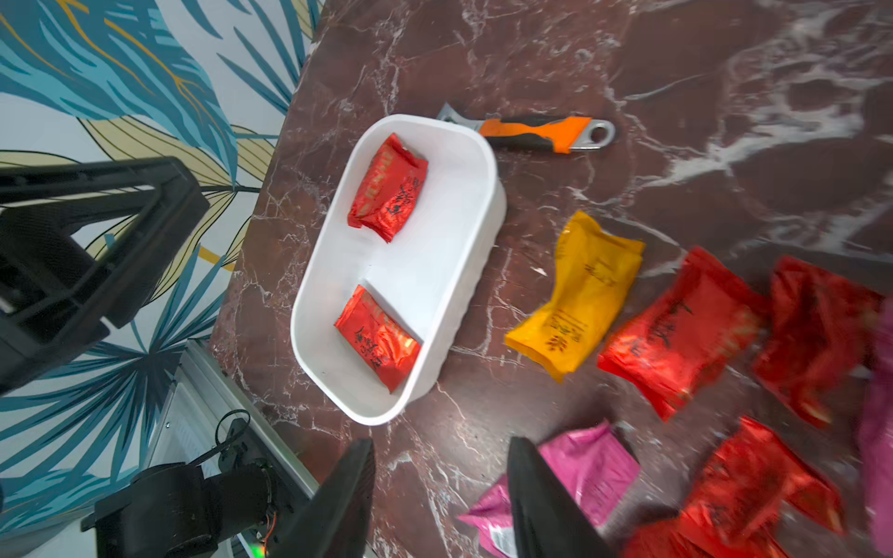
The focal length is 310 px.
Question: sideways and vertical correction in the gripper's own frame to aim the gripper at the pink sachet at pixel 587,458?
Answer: 9.1 centimetres right, 9.2 centimetres down

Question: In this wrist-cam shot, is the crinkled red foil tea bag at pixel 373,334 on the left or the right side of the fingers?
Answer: Left

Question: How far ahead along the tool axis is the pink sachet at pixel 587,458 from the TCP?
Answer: 6.4 centimetres

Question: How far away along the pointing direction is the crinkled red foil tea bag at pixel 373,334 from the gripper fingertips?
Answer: 20.5 centimetres

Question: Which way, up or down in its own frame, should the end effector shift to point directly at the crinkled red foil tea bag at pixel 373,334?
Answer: Down

